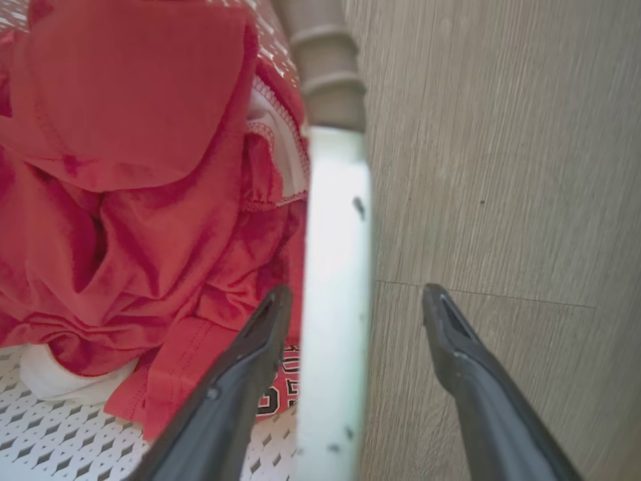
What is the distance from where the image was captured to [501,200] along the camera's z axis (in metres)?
0.188

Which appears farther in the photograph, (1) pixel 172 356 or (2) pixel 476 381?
(1) pixel 172 356

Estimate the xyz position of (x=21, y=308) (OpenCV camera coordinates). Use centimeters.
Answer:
(-15.2, 3.5, 17.9)

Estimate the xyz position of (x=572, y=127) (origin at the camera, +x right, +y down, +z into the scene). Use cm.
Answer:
(14.2, -6.4, 17.0)

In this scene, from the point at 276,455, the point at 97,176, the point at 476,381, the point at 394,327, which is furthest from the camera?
the point at 394,327

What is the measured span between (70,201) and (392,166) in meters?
0.166

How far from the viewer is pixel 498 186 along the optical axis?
0.186 m

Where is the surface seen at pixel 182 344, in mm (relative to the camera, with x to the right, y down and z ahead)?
(-70, 54, 176)

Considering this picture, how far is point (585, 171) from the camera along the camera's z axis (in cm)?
17.2

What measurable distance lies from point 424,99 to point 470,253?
0.098 m

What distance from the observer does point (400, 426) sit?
0.238m

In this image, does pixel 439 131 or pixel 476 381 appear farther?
pixel 439 131

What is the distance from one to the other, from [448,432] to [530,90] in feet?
0.766

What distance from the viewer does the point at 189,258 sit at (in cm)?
16.0

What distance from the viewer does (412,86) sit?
0.187 m

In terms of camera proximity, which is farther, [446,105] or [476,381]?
[446,105]

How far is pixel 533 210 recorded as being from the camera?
184 mm

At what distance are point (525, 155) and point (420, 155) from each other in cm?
6.0

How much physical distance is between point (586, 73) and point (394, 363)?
213 millimetres

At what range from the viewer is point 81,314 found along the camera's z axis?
167 millimetres

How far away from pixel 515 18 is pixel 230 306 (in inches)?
8.67

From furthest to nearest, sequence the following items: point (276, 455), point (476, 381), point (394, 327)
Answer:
point (394, 327)
point (276, 455)
point (476, 381)

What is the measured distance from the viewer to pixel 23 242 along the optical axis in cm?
17.4
